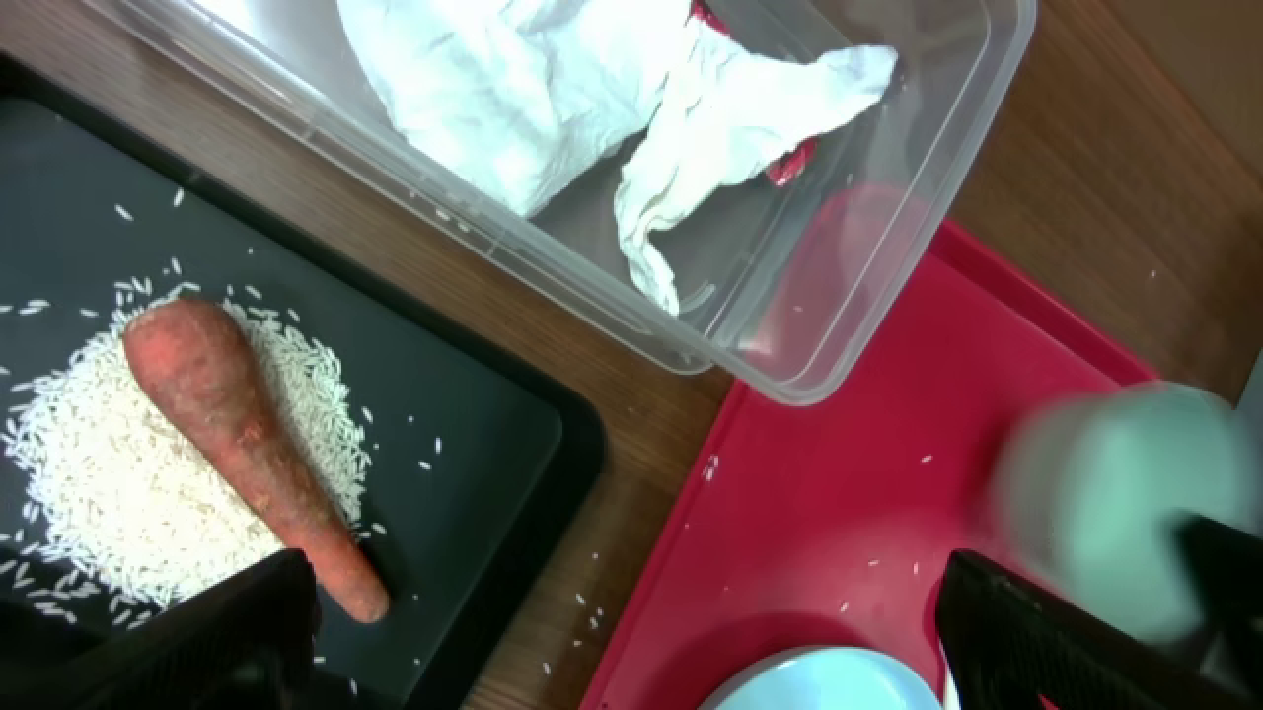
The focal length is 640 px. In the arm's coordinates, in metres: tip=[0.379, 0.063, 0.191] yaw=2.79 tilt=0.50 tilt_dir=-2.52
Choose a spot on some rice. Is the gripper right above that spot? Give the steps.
Rice: at (154, 529)
Going straight down, the gripper lands at: (497, 411)
Offset right in the picture ≈ -0.133 m
Offset up in the picture ≈ -0.042 m
Picture right, in the arm's axes = (cos(yaw), sin(yaw)) = (cos(2.79), sin(2.79)) = (-0.939, 0.344)
Picture up, in the arm's axes = (-sin(yaw), cos(yaw)) = (-0.344, -0.939)
Move = offset right × picture right + offset up × picture up = -0.133 × (-0.939, 0.344) + (-0.042) × (-0.344, -0.939) = (0.139, -0.006) m
Goal = tip + move = (0.379, 0.063) + (0.139, -0.006) = (0.518, 0.057) m
Distance to move = √(0.139² + (-0.006)²) = 0.139 m
Lined up (within 0.02 m)? 0.139 ≥ 0.02, so no
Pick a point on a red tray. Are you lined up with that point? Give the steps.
Red tray: at (825, 511)
Going straight down, the gripper lands at: (497, 411)
Offset right in the picture ≈ 0.172 m
Offset up in the picture ≈ -0.058 m
Picture right, in the arm's axes = (cos(yaw), sin(yaw)) = (cos(2.79), sin(2.79)) = (-0.939, 0.344)
Picture up, in the arm's axes = (-sin(yaw), cos(yaw)) = (-0.344, -0.939)
Move = offset right × picture right + offset up × picture up = 0.172 × (-0.939, 0.344) + (-0.058) × (-0.344, -0.939) = (-0.142, 0.114) m
Goal = tip + move = (0.379, 0.063) + (-0.142, 0.114) = (0.237, 0.177) m
Distance to move = √((-0.142)² + 0.114²) = 0.182 m
Lined up (within 0.02 m)? 0.182 ≥ 0.02, so no
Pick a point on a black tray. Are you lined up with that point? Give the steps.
Black tray: at (476, 515)
Going straight down, the gripper lands at: (497, 411)
Offset right in the picture ≈ -0.009 m
Offset up in the picture ≈ -0.047 m
Picture right, in the arm's axes = (cos(yaw), sin(yaw)) = (cos(2.79), sin(2.79)) = (-0.939, 0.344)
Picture up, in the arm's axes = (-sin(yaw), cos(yaw)) = (-0.344, -0.939)
Move = offset right × picture right + offset up × picture up = -0.009 × (-0.939, 0.344) + (-0.047) × (-0.344, -0.939) = (0.025, 0.041) m
Goal = tip + move = (0.379, 0.063) + (0.025, 0.041) = (0.404, 0.104) m
Distance to move = √(0.025² + 0.041²) = 0.048 m
Lined up (within 0.02 m)? 0.048 ≥ 0.02, so no
